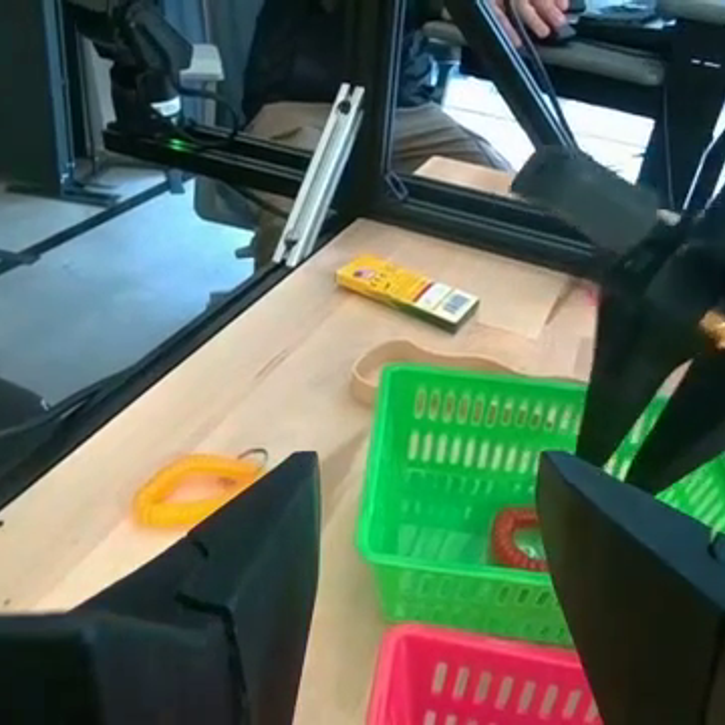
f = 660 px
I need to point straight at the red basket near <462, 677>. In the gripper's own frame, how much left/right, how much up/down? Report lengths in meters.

right: 0.015 metres / down: 0.110 metres

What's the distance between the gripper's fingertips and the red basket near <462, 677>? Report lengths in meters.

0.126 metres

